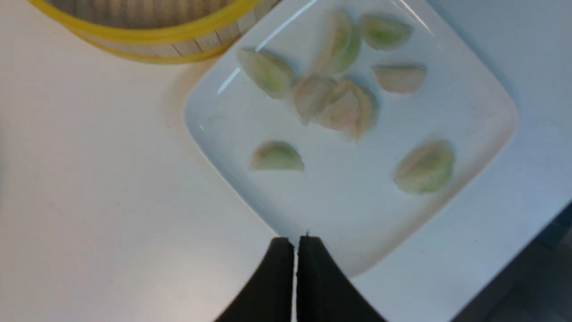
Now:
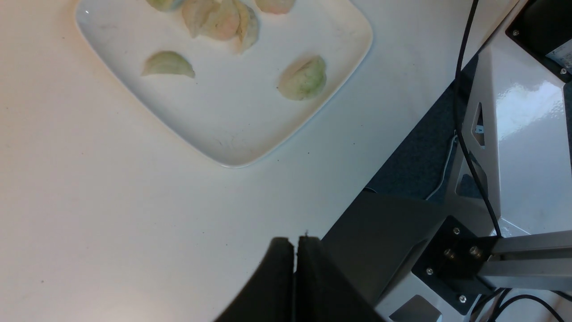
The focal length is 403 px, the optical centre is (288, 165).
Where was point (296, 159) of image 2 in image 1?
[411, 266]
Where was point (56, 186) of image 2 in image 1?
[170, 290]
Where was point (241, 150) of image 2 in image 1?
[353, 256]
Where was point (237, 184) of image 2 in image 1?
hidden
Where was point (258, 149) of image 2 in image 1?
[370, 254]
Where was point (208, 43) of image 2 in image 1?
[320, 131]
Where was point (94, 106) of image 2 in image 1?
[202, 205]
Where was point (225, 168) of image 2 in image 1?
hidden
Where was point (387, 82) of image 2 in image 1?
[527, 172]
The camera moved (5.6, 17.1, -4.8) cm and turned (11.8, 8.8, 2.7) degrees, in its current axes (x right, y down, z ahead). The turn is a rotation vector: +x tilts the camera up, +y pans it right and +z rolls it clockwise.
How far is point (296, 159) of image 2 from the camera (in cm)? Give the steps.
Same point in image 1: (411, 266)
Lens distortion: small
With the camera's turn undone = (411, 266) rotated by (-11.8, -8.8, -2.7) degrees = (359, 350)
Shift in y = 350 − 159 = 191 px
Pixels from centre = 350 − 165 = 185 px
Depth = (focal length × move down − pixels from centre × move ahead) / shift = (403 × 17.1 − 185 × (-4.8)) / 191 = (6891.3 − (-888)) / 191 = 7779.3 / 191 = 40.7 cm
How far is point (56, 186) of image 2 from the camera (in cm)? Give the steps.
Same point in image 1: (170, 290)
Lens distortion: small
With the camera's turn undone = (170, 290) rotated by (-11.8, -8.8, -2.7) degrees = (93, 409)
Shift in y = 409 − 186 = 223 px
Pixels from centre = 409 − 165 = 244 px
Depth = (focal length × move down − pixels from centre × move ahead) / shift = (403 × 17.1 − 244 × (-4.8)) / 223 = (6891.3 − (-1171.2)) / 223 = 8062.5 / 223 = 36.2 cm
